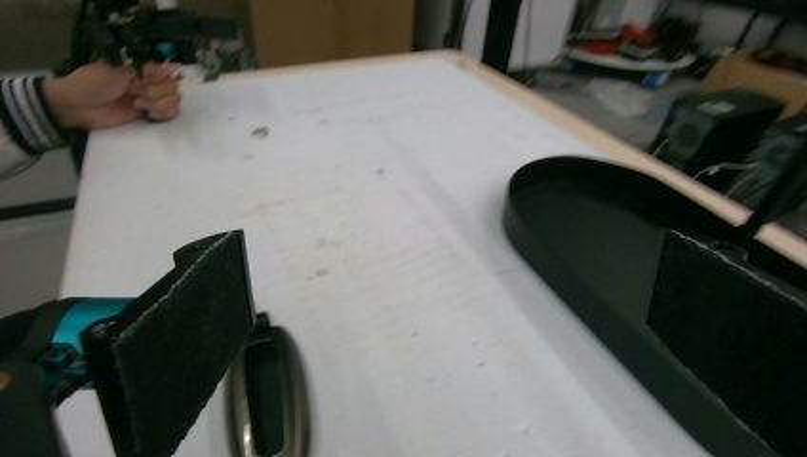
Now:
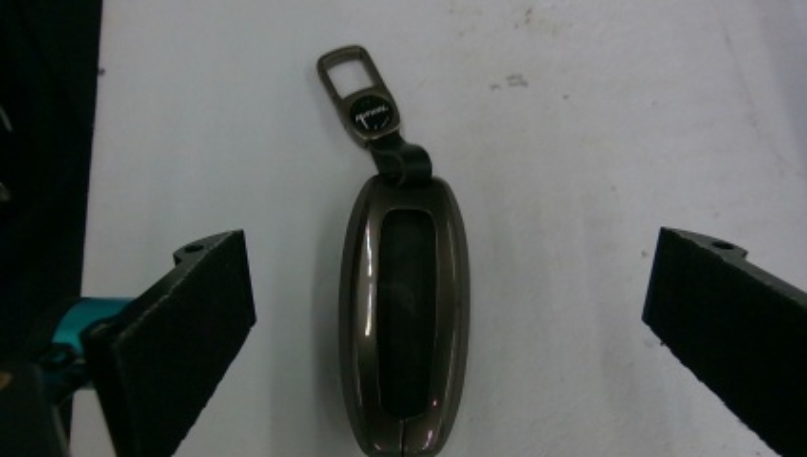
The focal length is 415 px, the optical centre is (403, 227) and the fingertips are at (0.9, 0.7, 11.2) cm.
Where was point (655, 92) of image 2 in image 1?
[399, 257]
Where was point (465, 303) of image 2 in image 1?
[308, 387]
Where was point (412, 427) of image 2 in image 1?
out of view
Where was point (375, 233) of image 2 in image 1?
[242, 362]
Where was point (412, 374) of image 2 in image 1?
[274, 431]
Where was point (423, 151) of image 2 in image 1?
[265, 312]
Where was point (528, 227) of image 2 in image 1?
[342, 340]
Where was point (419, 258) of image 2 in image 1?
[273, 376]
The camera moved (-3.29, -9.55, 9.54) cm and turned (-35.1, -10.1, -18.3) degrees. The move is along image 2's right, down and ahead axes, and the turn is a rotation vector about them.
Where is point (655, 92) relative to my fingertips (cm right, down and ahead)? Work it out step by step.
Same point in image 1: (399, 257)
Lens distortion: small
With the camera's turn undone = (399, 257) rotated by (35.1, 10.1, 18.3) degrees = (515, -9)
Shift in x = 515 - 655 = -140 px
Pixels from centre = 515 - 403 = 112 px
Depth = (focal length · move right - pixels from centre · move ahead) / shift = (415 · (-3.29) - 112 · 9.54) / (-140) = (-1365.35 - 1068.48) / (-140) = -2433.83 / (-140) = 17.4 cm
Right of the camera = (x - centre x) · depth / focal length = (655 - 403) · 17.4 / 415 = 10.6 cm
Down from the camera = (y - centre y) · depth / focal length = (92 - 227) · 17.4 / 415 = -5.7 cm
From the fingertips = (right, down, depth) - fingertips = (10.6, -5.7, 17.4) - (0.9, 0.7, 11.2) = (9.7, -6.4, 6.2) cm
Would closing now pinch that exact spot? no
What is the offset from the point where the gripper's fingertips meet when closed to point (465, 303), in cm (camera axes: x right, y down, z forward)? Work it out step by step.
Same point in image 1: (308, 387)
Lens distortion: small
With the camera's turn undone = (308, 387) rotated by (35.1, 10.1, 18.3) degrees = (382, 102)
Shift in y = 102 - 303 = -201 px
Pixels from centre = 102 - 227 = -125 px
Depth = (focal length · move down - pixels from centre · move ahead) / shift = (415 · (-9.55) - (-125) · 9.54) / (-201) = (-3963.25 - (-1192.5)) / (-201) = -2770.75 / (-201) = 13.8 cm
Right of the camera = (x - centre x) · depth / focal length = (465 - 403) · 13.8 / 415 = 2.1 cm
Down from the camera = (y - centre y) · depth / focal length = (303 - 227) · 13.8 / 415 = 2.5 cm
From the fingertips = (right, down, depth) - fingertips = (2.1, 2.5, 13.8) - (0.9, 0.7, 11.2) = (1.2, 1.8, 2.6) cm
Would closing now pinch that exact spot? no
